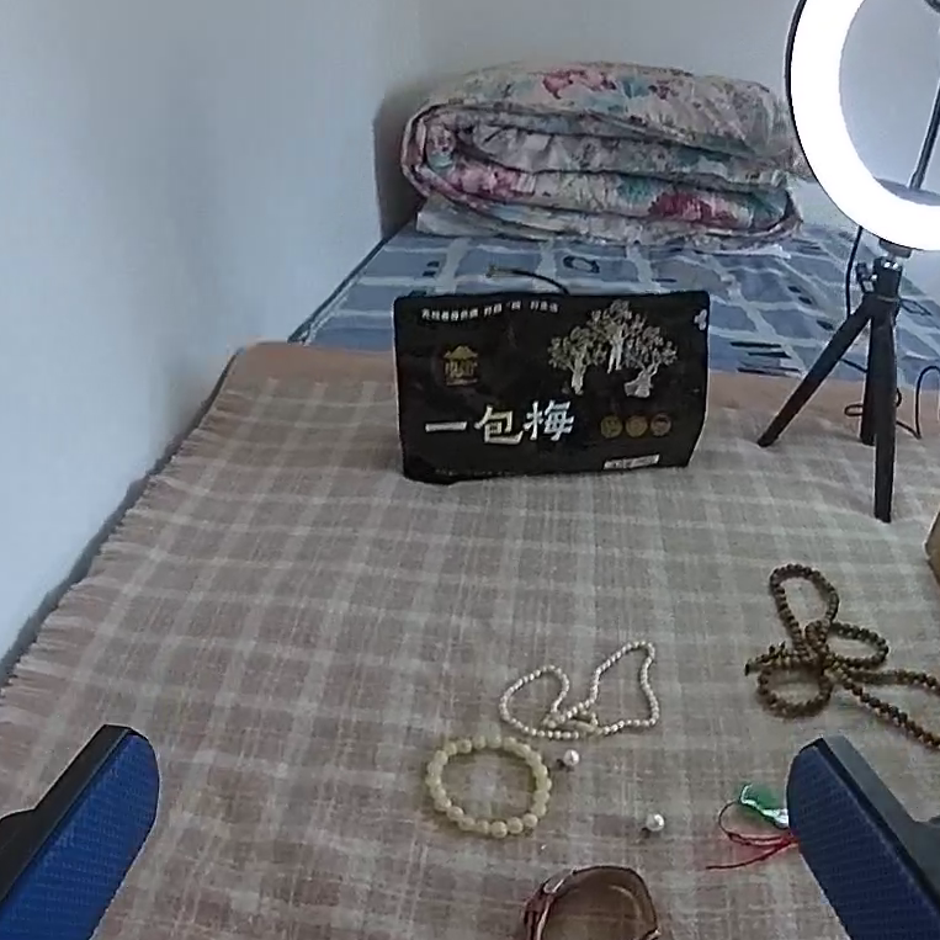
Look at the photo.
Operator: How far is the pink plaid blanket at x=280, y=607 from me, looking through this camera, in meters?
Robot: 0.451
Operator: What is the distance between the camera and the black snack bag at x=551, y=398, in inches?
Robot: 22.0
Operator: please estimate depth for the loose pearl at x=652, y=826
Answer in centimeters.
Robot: 32.8
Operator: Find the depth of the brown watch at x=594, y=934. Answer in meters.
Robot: 0.287
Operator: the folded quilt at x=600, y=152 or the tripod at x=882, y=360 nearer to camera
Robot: tripod
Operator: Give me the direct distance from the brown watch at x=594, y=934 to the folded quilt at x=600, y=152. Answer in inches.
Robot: 48.7
